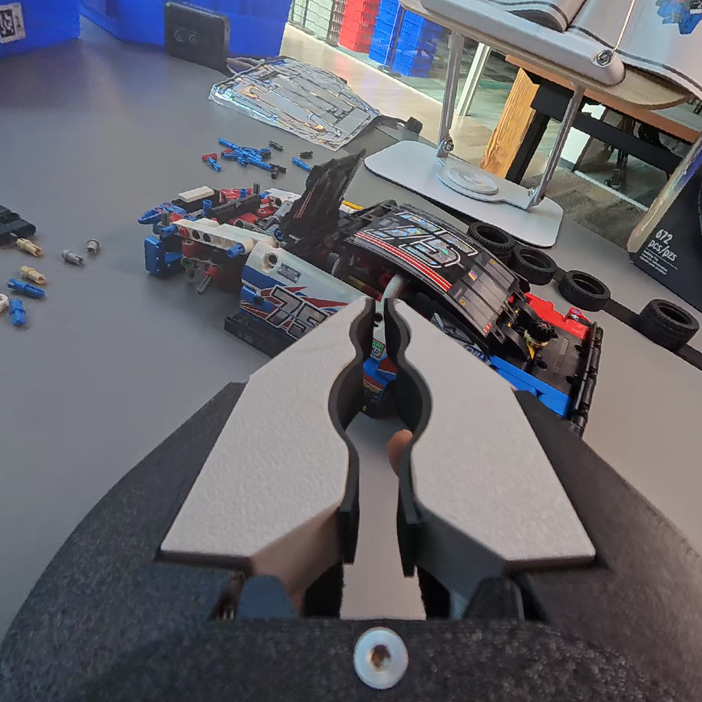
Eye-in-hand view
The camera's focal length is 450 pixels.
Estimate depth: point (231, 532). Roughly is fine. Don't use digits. Seven centimetres
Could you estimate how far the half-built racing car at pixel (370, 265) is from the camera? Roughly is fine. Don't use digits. Twenty-three centimetres
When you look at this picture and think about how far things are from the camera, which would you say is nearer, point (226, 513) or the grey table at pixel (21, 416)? Point (226, 513)
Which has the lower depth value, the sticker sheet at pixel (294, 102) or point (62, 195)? Point (62, 195)
